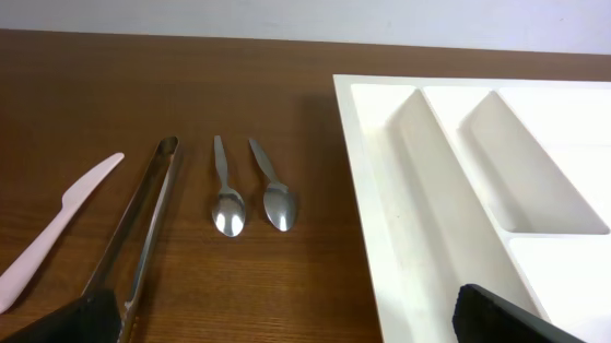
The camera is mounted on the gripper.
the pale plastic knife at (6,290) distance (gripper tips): 10 in
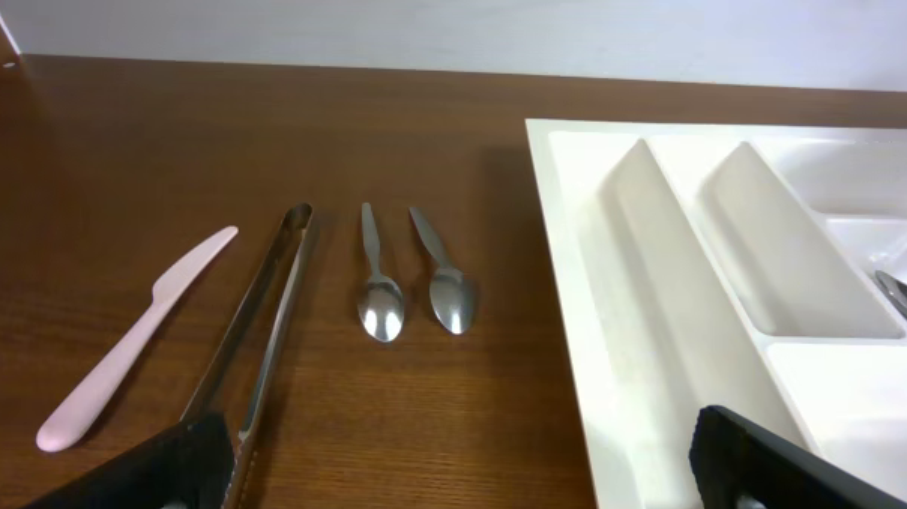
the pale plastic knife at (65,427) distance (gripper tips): 10 in
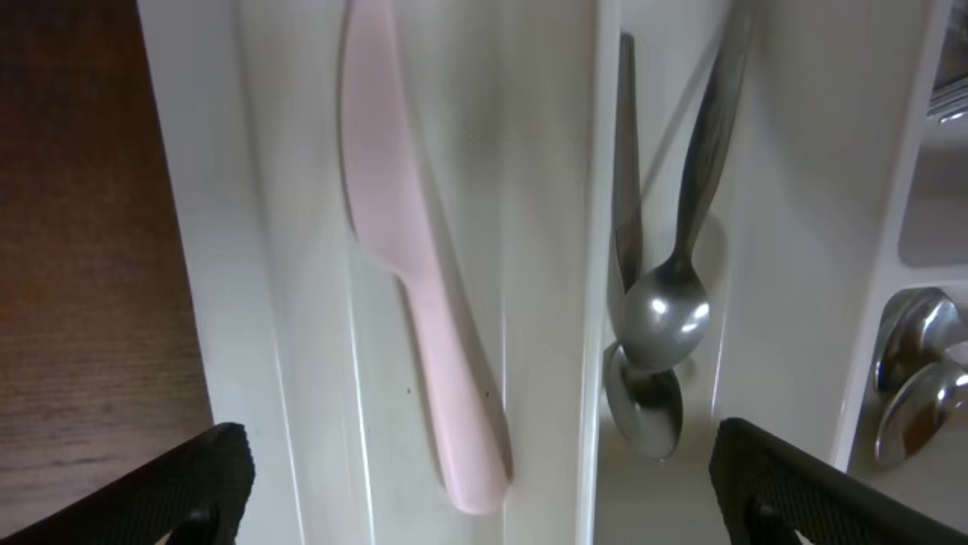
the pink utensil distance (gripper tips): 3 in
